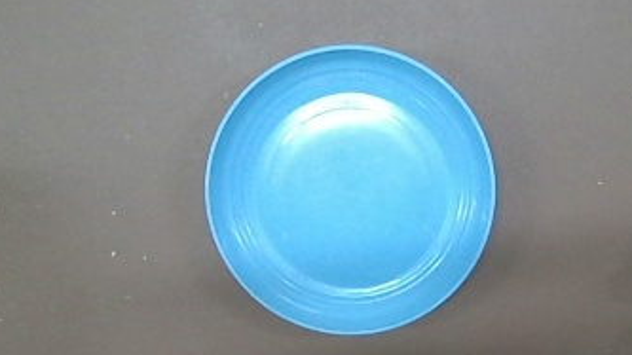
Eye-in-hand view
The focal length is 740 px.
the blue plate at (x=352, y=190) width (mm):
199
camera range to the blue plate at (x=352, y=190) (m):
0.520
